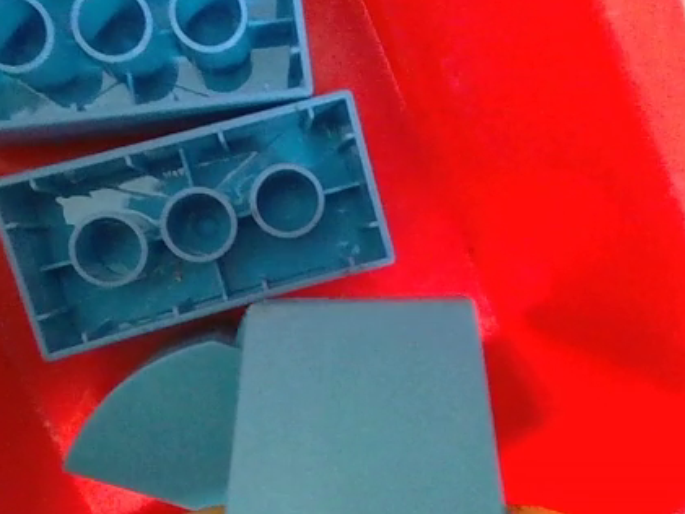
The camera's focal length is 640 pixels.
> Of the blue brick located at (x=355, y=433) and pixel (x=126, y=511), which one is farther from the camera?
Pixel (x=126, y=511) is farther.
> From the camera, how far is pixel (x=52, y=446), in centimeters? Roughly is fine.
About 12 centimeters.
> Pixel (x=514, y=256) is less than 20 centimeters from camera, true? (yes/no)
Yes
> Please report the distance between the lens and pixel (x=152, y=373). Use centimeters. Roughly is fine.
About 10 centimeters.
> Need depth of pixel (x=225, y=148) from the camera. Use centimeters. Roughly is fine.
Somewhere near 12 centimeters.
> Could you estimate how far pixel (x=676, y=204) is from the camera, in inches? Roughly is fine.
Depth: 3 inches.
